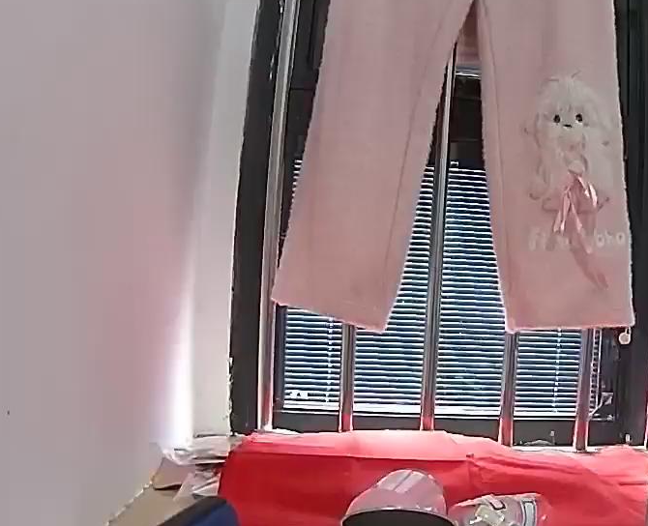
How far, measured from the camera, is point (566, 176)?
104.1 cm

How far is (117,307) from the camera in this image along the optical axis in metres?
0.83

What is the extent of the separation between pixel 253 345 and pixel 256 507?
1.484 ft

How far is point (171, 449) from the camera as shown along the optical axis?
1.05 metres

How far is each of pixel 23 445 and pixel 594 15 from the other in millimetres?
1036

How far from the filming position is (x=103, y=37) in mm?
703

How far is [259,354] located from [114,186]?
1.497ft

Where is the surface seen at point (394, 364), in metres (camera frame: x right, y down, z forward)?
(0.116, 0.168, 1.200)

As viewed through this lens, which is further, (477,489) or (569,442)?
(569,442)

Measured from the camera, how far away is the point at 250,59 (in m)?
1.27

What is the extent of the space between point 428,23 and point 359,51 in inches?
4.86

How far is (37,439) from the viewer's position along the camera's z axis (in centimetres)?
59.4

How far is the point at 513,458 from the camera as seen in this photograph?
0.96 metres

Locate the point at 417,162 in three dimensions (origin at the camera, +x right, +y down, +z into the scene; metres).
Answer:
(0.139, -0.153, 1.090)

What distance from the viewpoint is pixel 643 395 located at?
1.16 metres

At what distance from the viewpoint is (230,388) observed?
1.25 metres

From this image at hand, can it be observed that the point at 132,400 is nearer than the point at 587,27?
Yes

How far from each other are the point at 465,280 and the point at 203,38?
23.36 inches

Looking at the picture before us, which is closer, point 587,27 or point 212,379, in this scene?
point 587,27

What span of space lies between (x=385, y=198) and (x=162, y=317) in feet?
1.22

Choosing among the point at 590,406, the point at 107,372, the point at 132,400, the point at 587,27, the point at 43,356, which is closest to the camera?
the point at 43,356

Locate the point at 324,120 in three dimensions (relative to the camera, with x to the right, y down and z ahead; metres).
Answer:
(-0.003, -0.219, 1.106)

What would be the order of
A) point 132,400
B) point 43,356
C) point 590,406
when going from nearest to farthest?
point 43,356
point 132,400
point 590,406
